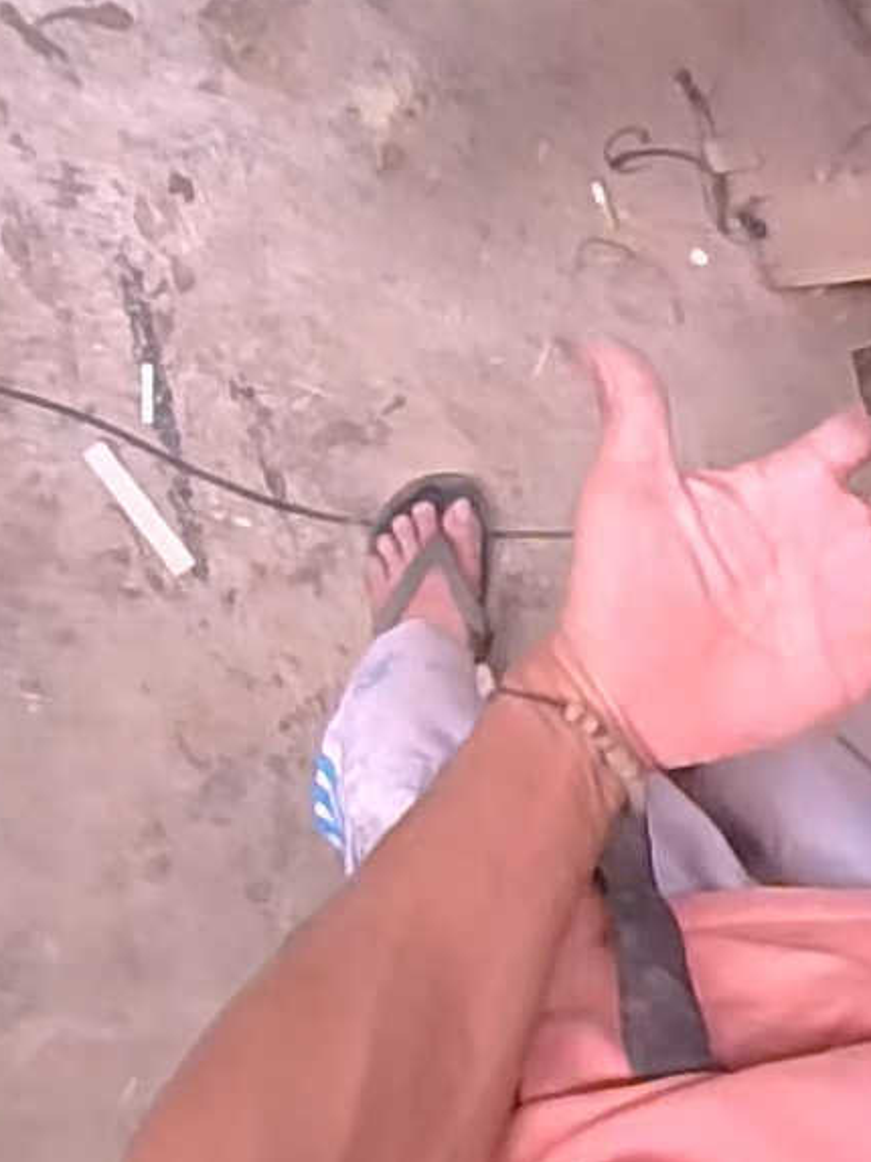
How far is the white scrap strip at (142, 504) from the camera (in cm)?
127.7
